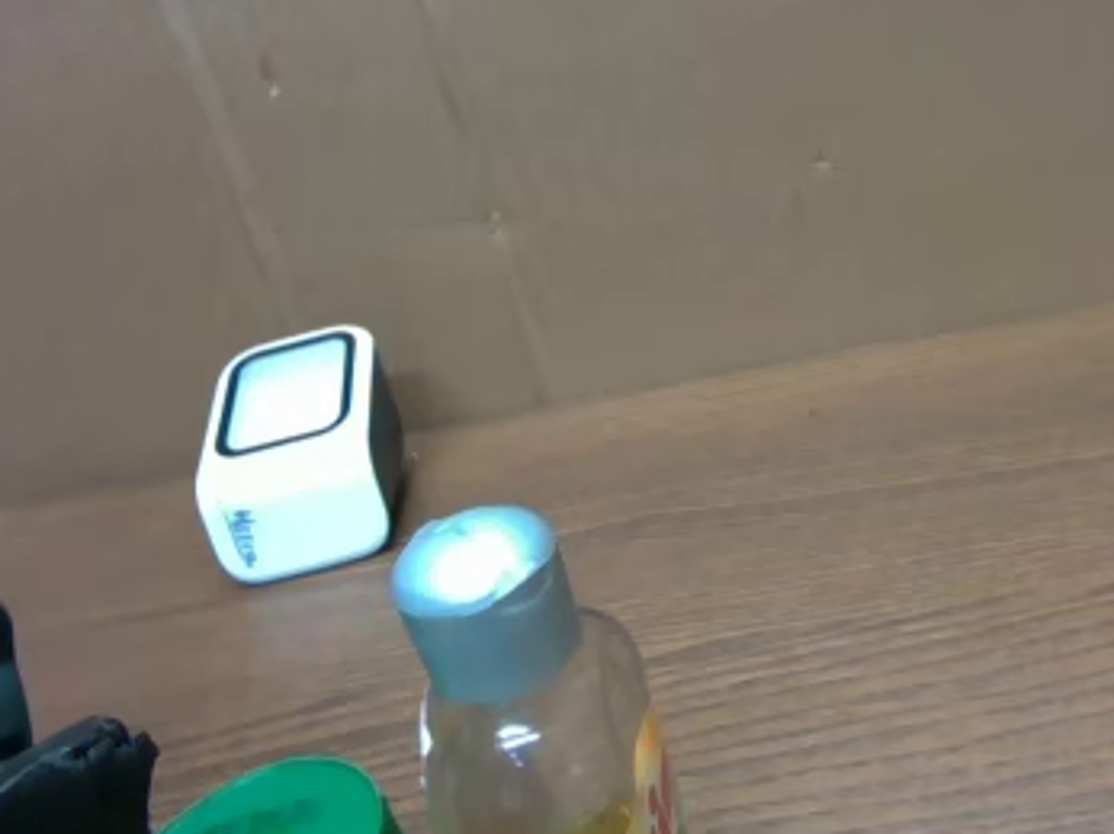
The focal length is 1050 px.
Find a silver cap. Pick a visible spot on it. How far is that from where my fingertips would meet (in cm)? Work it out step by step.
Where the fingertips would meet: at (694, 778), depth ≈ 9.5 cm
Silver cap: at (483, 588), depth ≈ 18.3 cm
Ahead = object depth - fingertip depth = 18.3 - 9.5 = 8.8 cm
Right of the fingertips ≈ -3.7 cm
Down from the fingertips ≈ -0.1 cm
Total distance = √(ahead² + right² + down²) = √(8.8² + (-3.7)² + (-0.1)²) = 9.5 cm
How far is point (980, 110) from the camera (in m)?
0.567
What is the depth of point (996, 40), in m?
0.550
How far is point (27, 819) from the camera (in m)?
0.078
